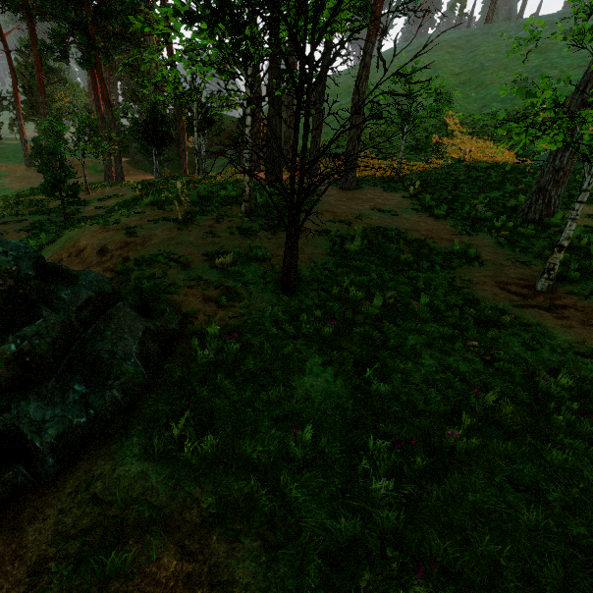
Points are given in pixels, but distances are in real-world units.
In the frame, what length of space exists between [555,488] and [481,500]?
76cm

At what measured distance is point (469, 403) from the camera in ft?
11.9

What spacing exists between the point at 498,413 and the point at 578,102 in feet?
35.1

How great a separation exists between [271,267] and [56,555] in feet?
17.5

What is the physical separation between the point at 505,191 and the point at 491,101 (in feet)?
88.2

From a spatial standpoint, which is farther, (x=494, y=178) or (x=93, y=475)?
(x=494, y=178)

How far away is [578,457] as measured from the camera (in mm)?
3114

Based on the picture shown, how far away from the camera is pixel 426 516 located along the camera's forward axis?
2614 mm

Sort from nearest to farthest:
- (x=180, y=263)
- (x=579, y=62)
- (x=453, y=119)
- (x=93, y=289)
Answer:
(x=93, y=289), (x=180, y=263), (x=453, y=119), (x=579, y=62)

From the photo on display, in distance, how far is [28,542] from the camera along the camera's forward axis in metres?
2.52

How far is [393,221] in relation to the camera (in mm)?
11136

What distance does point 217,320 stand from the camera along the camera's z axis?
5.11m

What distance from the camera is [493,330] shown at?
5.10 m

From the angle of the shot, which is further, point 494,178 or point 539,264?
point 494,178

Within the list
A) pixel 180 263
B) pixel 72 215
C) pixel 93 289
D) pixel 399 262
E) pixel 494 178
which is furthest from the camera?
pixel 72 215

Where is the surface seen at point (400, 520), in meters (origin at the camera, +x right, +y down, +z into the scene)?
(0.86, 1.86, 2.57)

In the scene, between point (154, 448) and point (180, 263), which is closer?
point (154, 448)

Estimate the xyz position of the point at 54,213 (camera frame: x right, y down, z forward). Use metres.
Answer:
(-13.99, -4.79, 18.50)

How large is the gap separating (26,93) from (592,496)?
214 feet

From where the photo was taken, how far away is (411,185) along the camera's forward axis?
15865mm

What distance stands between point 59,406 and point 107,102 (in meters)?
32.1

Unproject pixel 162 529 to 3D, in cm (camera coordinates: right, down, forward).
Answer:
(-108, 189, 254)

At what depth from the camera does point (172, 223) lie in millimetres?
9420
